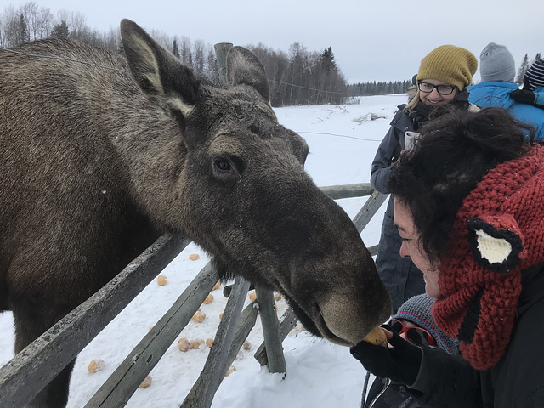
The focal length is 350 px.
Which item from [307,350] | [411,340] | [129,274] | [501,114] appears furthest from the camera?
[307,350]

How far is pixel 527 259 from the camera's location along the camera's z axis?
1.12 m

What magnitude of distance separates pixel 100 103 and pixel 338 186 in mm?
3335

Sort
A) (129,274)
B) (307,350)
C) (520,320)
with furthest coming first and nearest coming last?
(307,350) > (129,274) > (520,320)

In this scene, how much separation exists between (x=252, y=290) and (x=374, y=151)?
1208 cm

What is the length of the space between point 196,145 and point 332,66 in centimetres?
6432

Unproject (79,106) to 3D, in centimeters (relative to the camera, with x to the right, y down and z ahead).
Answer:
(-141, -71, 257)

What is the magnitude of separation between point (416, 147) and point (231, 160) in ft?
3.78

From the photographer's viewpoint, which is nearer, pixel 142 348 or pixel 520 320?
pixel 520 320

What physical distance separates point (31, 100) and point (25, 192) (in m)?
0.65

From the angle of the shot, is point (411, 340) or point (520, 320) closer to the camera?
point (520, 320)

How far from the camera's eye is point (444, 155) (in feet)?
4.54

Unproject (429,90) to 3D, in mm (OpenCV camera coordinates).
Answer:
(1584, -1140, 3514)

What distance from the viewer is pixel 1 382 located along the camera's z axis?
3.53 feet

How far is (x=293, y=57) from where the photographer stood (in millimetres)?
55344

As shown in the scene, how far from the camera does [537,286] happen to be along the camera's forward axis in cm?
117

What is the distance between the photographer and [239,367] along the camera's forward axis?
182 inches

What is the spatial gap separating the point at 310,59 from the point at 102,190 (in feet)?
198

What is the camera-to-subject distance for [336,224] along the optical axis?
2.00 meters

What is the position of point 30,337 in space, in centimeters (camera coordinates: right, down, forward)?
(-187, 103, 271)

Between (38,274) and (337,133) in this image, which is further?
(337,133)

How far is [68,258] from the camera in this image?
239 centimetres

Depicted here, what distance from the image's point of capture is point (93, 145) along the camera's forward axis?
8.33 ft
